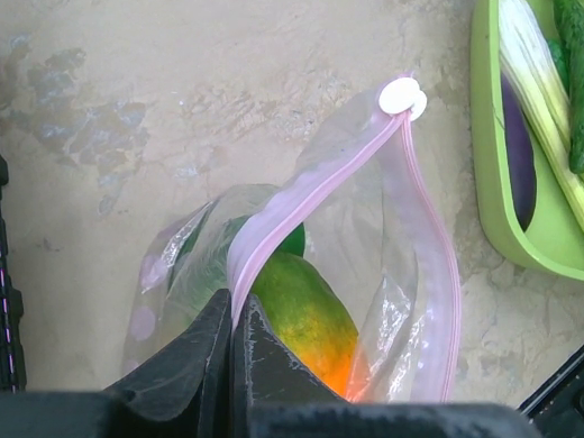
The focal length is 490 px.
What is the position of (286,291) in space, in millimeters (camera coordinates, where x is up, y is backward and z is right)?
(-41, -275, -3)

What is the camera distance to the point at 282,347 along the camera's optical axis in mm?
97

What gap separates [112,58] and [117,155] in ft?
0.33

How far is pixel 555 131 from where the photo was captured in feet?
1.62

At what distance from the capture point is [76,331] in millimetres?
400

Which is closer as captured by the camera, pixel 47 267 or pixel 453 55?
pixel 47 267

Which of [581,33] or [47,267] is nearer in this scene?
[47,267]

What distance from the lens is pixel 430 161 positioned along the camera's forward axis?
500 millimetres

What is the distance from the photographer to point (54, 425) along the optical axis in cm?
3.0

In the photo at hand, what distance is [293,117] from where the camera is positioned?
1.587 ft

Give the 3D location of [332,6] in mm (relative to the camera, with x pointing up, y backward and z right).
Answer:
(228, -523, 43)

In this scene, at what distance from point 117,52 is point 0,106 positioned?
12.1 centimetres

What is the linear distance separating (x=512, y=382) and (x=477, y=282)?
0.314 feet

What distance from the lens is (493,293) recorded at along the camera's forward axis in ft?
1.56

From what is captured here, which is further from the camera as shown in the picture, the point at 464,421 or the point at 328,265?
the point at 328,265

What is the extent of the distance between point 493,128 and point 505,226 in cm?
8.5

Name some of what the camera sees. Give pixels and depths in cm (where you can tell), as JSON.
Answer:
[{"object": "white slider", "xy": [400, 96]}, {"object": "green-and-orange fruit", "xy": [302, 308], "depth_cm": 27.2}]

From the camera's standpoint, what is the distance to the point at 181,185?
446 mm
